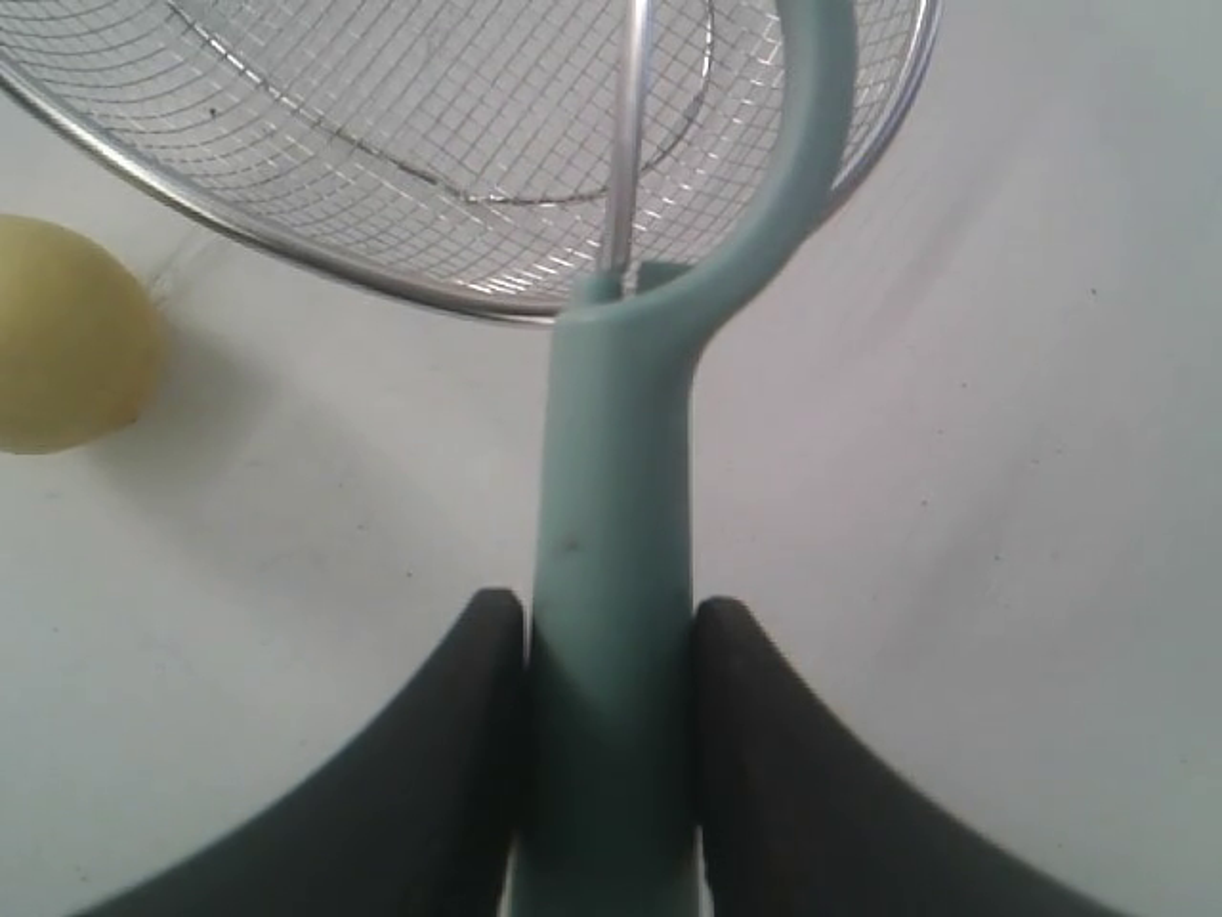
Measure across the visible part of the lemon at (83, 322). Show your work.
Real size ≈ 5.1 cm
Edges: (83, 237), (83, 442)
Size in pixels = 442 − 237 = 205 px
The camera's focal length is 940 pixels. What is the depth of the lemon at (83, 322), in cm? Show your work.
Depth = focal length × real size / size in pixels = 940 × 5.1 / 205 = 23.4 cm
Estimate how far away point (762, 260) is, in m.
0.12
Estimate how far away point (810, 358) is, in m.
0.28
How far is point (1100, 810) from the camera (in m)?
0.27
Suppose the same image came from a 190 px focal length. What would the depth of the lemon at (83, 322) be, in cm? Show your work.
Depth = focal length × real size / size in pixels = 190 × 5.1 / 205 = 4.7 cm
